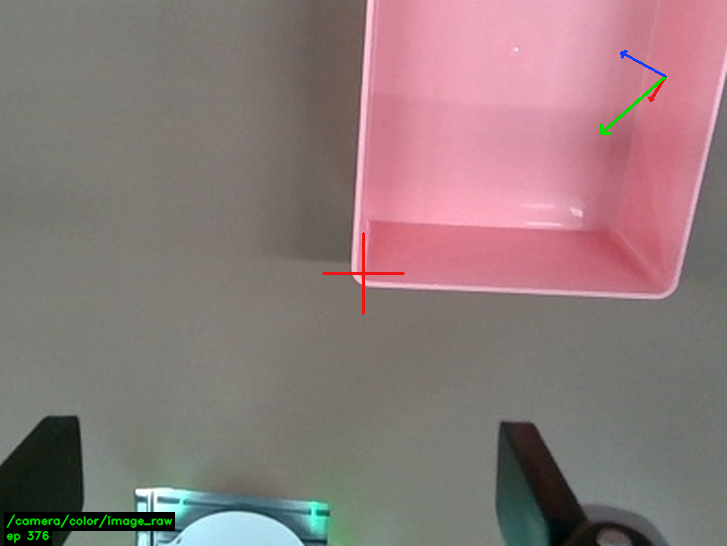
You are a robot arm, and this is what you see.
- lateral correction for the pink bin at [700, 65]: right
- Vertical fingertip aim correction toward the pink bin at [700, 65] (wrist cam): up
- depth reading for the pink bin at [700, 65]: 48.4 cm
